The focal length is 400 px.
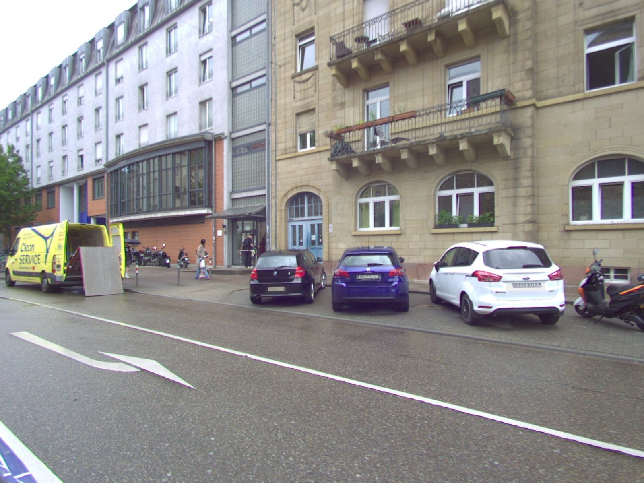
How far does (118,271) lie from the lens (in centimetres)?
1400

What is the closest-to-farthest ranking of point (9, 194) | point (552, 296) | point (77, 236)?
point (552, 296) < point (77, 236) < point (9, 194)

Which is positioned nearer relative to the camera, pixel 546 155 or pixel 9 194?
pixel 546 155

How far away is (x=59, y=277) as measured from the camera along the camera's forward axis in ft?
42.8

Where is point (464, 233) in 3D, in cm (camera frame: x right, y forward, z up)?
(470, 1343, 27)

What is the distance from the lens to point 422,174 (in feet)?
47.2

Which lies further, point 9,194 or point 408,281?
point 9,194

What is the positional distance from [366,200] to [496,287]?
9.24 m

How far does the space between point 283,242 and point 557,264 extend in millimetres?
13280

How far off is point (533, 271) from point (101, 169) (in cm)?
3318

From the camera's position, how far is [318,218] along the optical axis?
18.1 meters

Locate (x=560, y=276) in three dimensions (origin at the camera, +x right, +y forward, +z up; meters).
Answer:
(4.19, 7.24, -0.60)

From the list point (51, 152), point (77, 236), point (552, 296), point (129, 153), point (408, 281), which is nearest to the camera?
point (552, 296)

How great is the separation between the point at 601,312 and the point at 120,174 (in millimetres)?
28524

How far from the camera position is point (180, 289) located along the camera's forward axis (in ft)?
46.8

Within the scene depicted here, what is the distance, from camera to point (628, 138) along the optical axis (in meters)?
11.2

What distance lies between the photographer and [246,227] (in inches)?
837

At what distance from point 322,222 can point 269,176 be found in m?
3.87

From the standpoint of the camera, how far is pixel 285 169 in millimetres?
19017

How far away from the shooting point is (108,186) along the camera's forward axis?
30.6 metres

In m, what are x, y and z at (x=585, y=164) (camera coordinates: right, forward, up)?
(7.67, 11.96, 2.19)

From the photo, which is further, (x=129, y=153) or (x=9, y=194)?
(x=9, y=194)

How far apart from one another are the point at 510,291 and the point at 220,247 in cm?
1737
